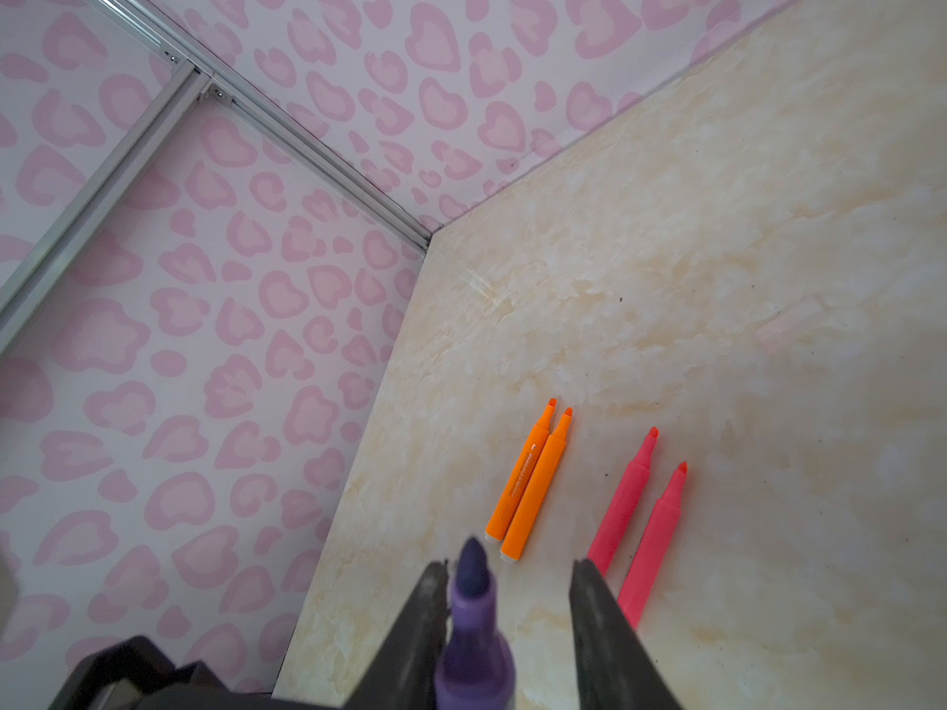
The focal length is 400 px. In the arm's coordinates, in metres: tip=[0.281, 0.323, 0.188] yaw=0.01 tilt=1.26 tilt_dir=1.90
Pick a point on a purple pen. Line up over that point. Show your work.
Purple pen: at (476, 676)
Where the gripper would land: (757, 634)
Offset right in the image ≈ 0.008 m (measured in the arm's xy plane; from this camera angle, the point appears left of the landing spot)
Offset up in the image ≈ -0.016 m
Image right, in the arm's axes = (cos(yaw), sin(yaw)) = (cos(0.01), sin(0.01)) = (1.000, 0.010)
Image up, in the arm's axes = (-sin(yaw), cos(yaw)) = (-0.010, 1.000)
Move = offset right × image right + offset up × image up = 0.008 × (1.000, 0.010) + (-0.016) × (-0.010, 1.000) = (0.008, -0.016) m
Target = tip + move = (0.281, 0.323) + (0.008, -0.016) = (0.289, 0.307) m
Length of the move = √(0.008² + (-0.016)²) = 0.018 m
Already lined up (within 0.02 m)? 0.018 < 0.02, so yes
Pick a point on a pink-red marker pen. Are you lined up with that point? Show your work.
Pink-red marker pen: at (606, 553)
Where the gripper would land: (757, 634)
Offset right in the image ≈ -0.073 m
Offset up in the image ≈ 0.046 m
Image right, in the arm's axes = (cos(yaw), sin(yaw)) = (cos(0.01), sin(0.01)) = (1.000, 0.010)
Image up, in the arm's axes = (-sin(yaw), cos(yaw)) = (-0.010, 1.000)
Move = offset right × image right + offset up × image up = -0.073 × (1.000, 0.010) + 0.046 × (-0.010, 1.000) = (-0.073, 0.045) m
Target = tip + move = (0.281, 0.323) + (-0.073, 0.045) = (0.208, 0.368) m
Length of the move = √((-0.073)² + 0.045²) = 0.086 m
Lined up (within 0.02 m)? 0.086 ≥ 0.02, so no
